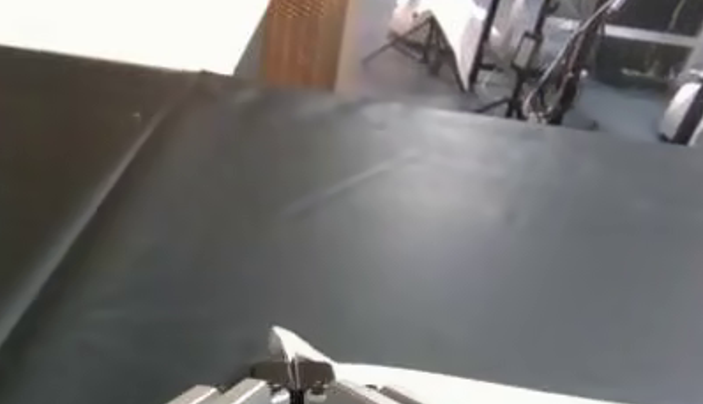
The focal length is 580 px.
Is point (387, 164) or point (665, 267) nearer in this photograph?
point (665, 267)

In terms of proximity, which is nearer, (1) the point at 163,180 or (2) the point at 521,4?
(1) the point at 163,180

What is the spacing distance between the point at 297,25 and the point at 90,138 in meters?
0.696

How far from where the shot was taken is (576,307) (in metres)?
0.326

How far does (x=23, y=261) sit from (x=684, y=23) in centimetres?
407.7

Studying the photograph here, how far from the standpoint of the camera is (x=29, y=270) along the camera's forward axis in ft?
0.875

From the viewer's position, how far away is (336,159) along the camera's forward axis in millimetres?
426

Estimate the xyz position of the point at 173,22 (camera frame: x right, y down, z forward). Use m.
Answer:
(-0.212, -0.213, 0.681)

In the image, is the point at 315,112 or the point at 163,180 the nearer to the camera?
the point at 163,180

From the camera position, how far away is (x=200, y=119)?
0.446 metres

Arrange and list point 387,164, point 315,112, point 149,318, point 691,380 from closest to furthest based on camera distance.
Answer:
point 149,318 < point 691,380 < point 387,164 < point 315,112

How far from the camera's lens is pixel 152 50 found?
0.583m

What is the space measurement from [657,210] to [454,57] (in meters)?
2.767

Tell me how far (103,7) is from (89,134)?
1.199 feet

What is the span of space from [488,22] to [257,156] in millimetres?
3052

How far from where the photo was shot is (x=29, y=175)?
0.339 m

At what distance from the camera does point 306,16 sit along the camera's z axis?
101.2cm

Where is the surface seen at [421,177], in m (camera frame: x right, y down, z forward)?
(0.047, -0.017, 0.426)

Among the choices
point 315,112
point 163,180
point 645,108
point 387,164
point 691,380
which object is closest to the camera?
point 691,380

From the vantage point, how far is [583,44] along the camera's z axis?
2.158 meters

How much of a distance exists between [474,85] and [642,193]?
9.487 ft

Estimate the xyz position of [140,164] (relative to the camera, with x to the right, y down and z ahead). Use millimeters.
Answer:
(-140, -25, 373)

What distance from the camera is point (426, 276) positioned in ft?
1.067
